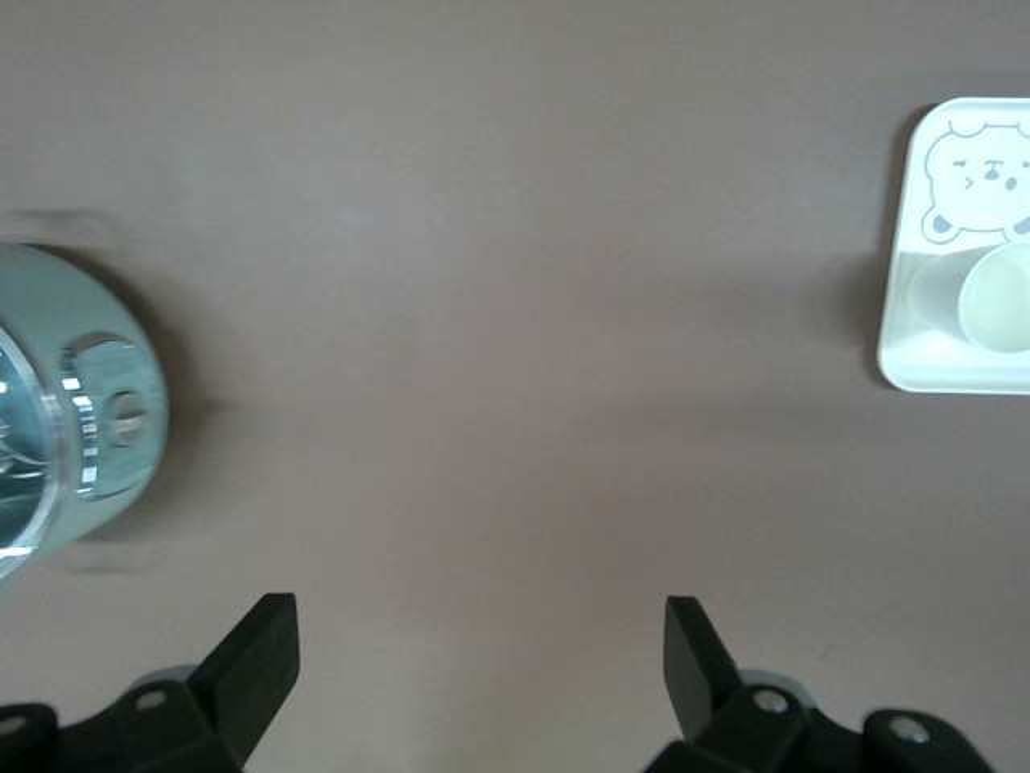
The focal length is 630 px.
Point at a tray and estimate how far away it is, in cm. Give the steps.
Position in the image: (953, 367)
Opposite edges: (953, 100), (953, 393)
Apparent size = 393 - 100 = 293 px
Actual size ≈ 22.3 cm
Depth = focal length × actual size / apparent size = 630 × 22.3 / 293 = 47.9 cm
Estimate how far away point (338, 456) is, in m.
0.543
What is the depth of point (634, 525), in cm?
54.7
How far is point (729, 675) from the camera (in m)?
0.116
